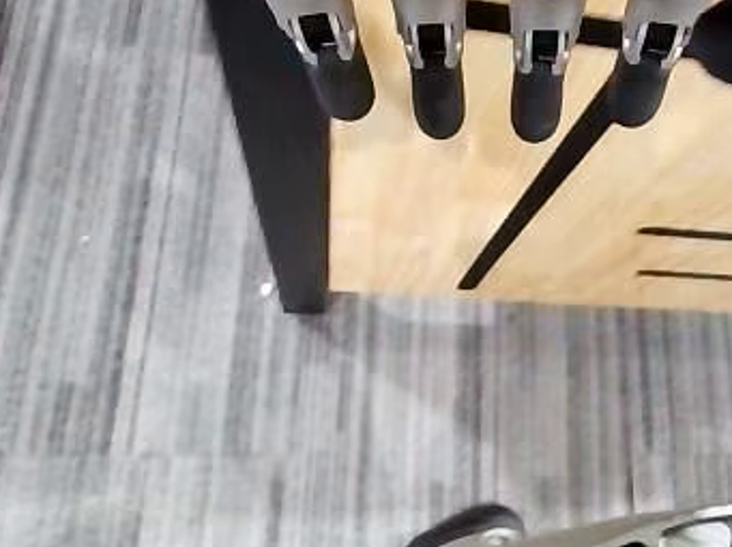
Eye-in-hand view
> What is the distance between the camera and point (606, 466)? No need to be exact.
61 centimeters
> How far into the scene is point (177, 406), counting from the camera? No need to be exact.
62 centimeters
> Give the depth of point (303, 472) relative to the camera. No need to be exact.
60 centimeters
